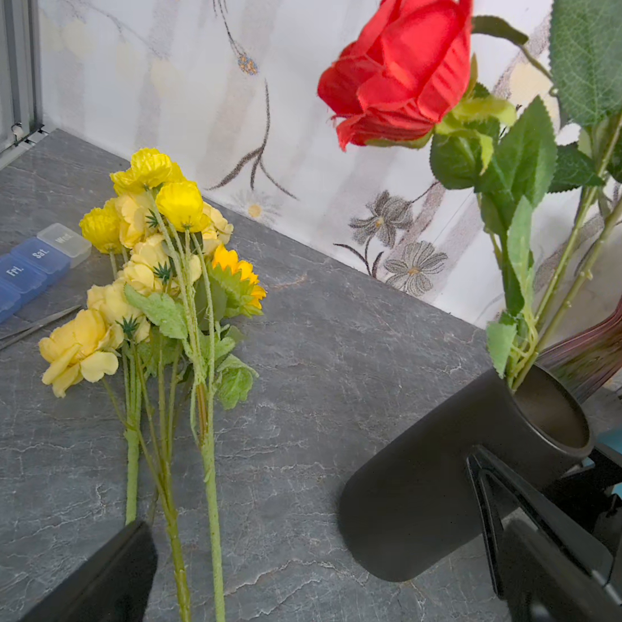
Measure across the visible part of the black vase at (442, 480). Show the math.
Actual span ≈ 21.4 cm
Endpoints: (348, 548), (568, 392)
Apparent span = √((568 - 348)² + (548 - 392)²) = 270 px
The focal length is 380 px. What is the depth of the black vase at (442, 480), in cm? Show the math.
Depth = focal length · actual span / apparent span = 380 · 21.4 / 270 = 30.1 cm
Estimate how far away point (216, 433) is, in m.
0.35
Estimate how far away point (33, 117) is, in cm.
49.5
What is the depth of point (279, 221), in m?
0.60
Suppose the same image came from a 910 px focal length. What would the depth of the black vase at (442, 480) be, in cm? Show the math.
Depth = focal length · actual span / apparent span = 910 · 21.4 / 270 = 72.1 cm
